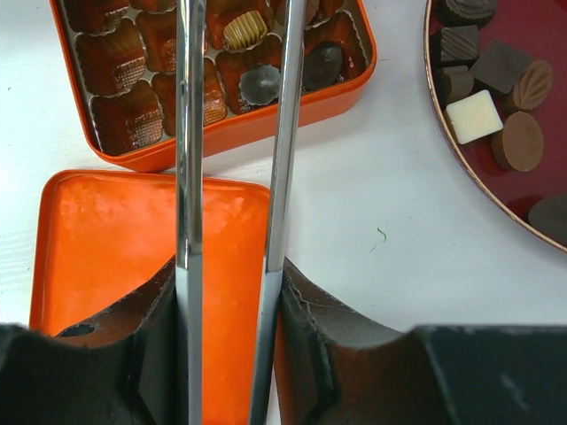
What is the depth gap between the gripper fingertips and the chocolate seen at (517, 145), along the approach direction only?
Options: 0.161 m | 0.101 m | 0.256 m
0.101 m
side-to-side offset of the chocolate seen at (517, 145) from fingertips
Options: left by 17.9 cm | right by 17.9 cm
right by 17.9 cm
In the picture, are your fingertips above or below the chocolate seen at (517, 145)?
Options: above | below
below
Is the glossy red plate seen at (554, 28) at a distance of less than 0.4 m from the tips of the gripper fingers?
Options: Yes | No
Yes
